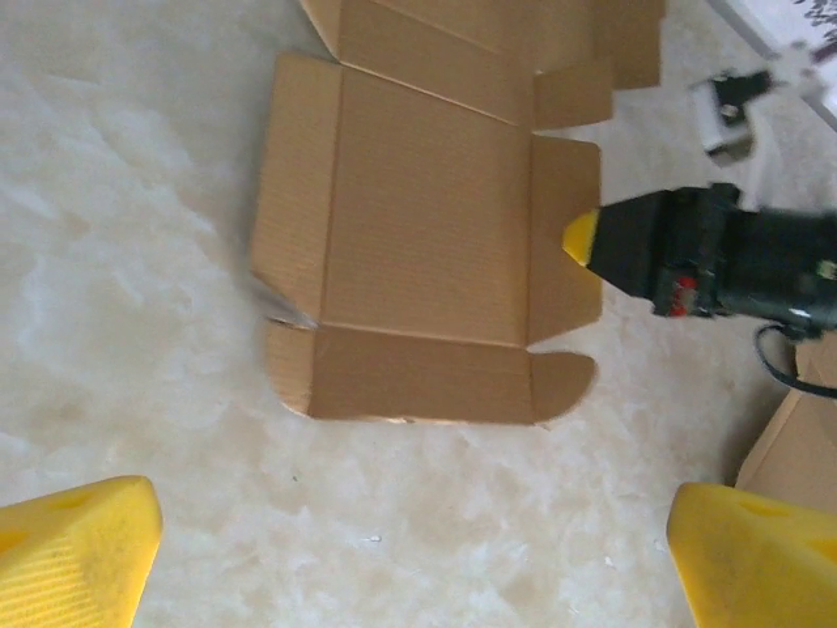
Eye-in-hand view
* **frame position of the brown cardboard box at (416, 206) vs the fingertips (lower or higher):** higher
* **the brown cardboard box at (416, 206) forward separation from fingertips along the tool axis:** 24.0 cm
